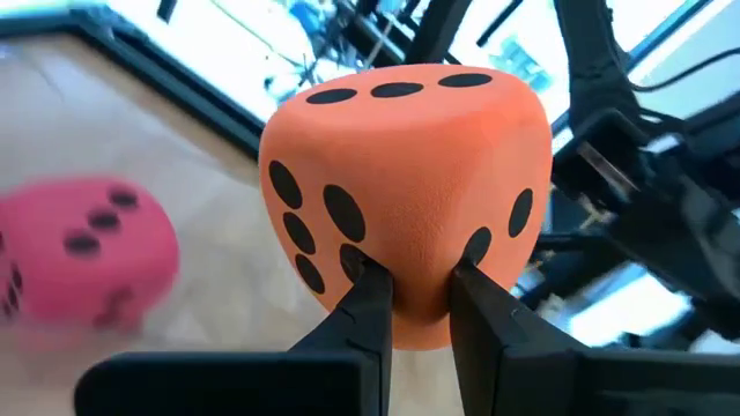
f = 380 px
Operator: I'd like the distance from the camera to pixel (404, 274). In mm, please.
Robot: Close to 101 millimeters.
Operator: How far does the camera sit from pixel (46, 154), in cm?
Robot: I'd say 32.8 centimeters.
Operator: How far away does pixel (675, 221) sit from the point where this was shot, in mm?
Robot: 242 millimeters, roughly.
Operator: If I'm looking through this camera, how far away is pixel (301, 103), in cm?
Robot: 12.6 centimeters.
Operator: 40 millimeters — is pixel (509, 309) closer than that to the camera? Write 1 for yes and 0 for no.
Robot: 0
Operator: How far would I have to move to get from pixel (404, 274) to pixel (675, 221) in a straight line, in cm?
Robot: ~23.6 centimeters
